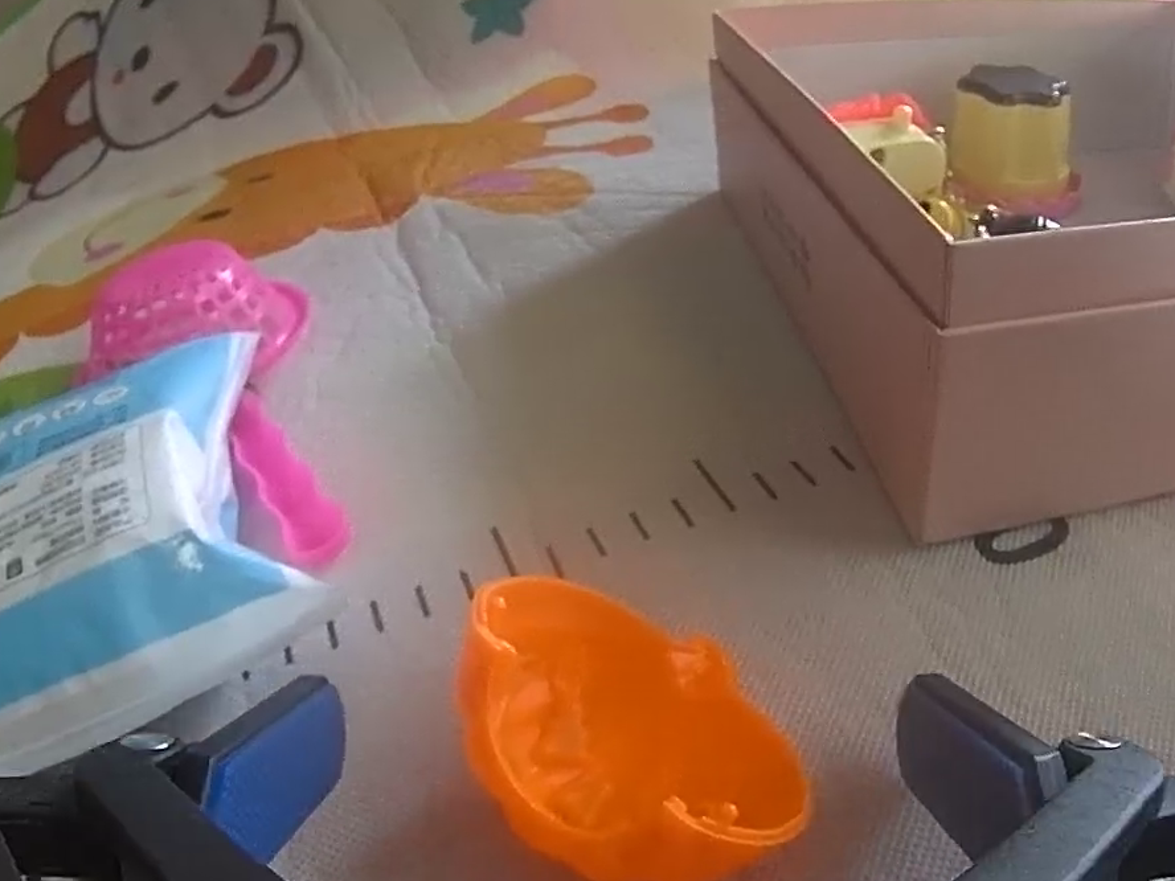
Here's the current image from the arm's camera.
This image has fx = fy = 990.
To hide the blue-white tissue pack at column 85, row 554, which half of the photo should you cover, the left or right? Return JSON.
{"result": "left"}
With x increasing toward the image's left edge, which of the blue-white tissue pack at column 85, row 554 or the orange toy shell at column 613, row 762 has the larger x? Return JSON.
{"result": "the blue-white tissue pack"}
